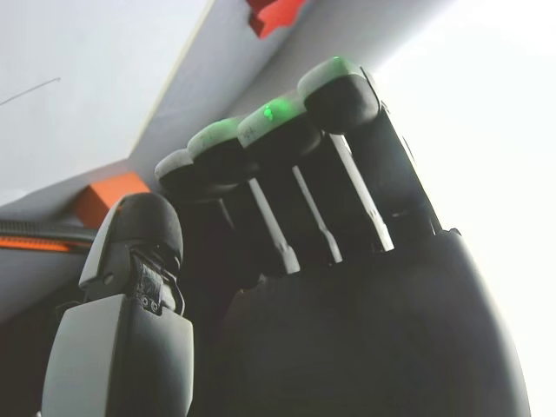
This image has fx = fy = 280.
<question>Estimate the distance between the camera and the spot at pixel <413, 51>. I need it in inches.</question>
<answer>approximately 11.2 in</answer>
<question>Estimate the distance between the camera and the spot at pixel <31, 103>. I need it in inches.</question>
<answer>approximately 6.2 in</answer>
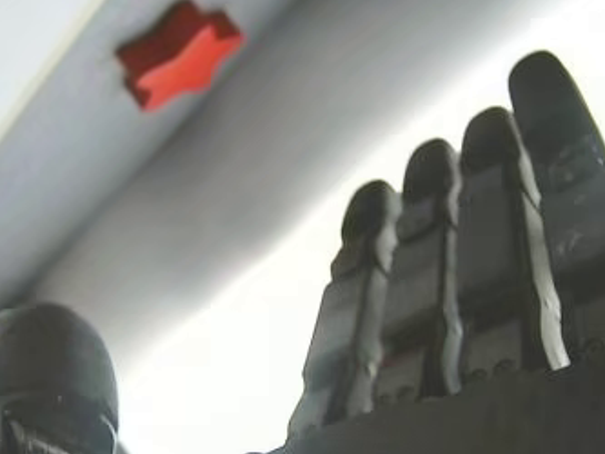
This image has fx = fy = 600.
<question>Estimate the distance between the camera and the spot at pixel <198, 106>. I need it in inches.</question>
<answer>approximately 16.2 in</answer>
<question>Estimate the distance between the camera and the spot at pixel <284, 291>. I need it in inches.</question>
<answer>approximately 16.8 in</answer>
